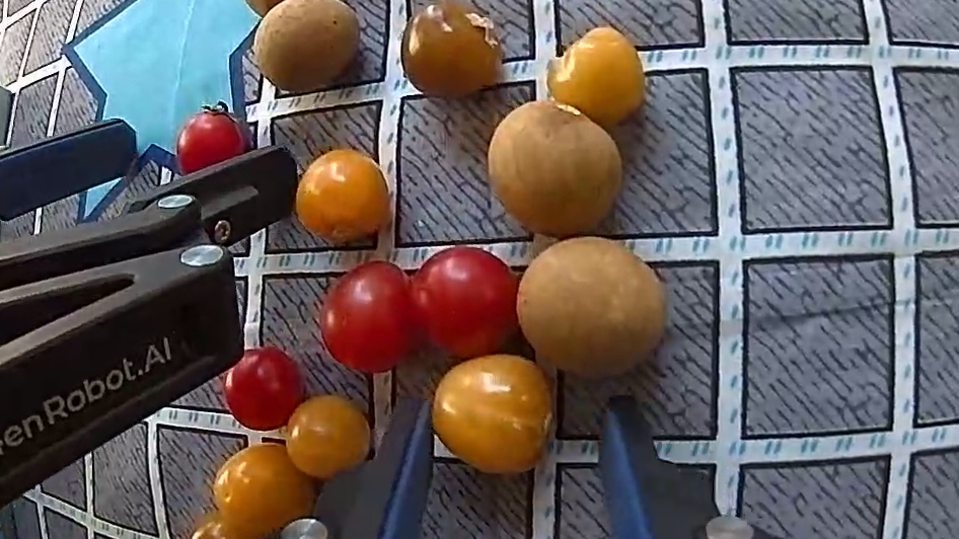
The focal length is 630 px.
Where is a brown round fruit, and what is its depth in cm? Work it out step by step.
Position in the image: (592, 311)
Edges: (517, 306), (666, 306)
Size in pixels = 666 - 517 = 149 px
Physical size: about 2.8 cm
Distance from the camera = focal length * physical size / size in pixels = 630 * 2.8 / 149 = 11.8 cm
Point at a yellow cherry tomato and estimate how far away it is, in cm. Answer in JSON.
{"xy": [327, 435], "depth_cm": 13.1}
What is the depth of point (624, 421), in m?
0.112
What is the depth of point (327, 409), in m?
0.134
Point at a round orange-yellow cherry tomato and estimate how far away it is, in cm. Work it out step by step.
Position in the image: (491, 402)
Edges: (491, 355), (491, 472)
Size in pixels = 472 - 355 = 117 px
Physical size: about 2.3 cm
Distance from the camera = focal length * physical size / size in pixels = 630 * 2.3 / 117 = 12.4 cm
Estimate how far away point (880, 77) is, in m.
0.121
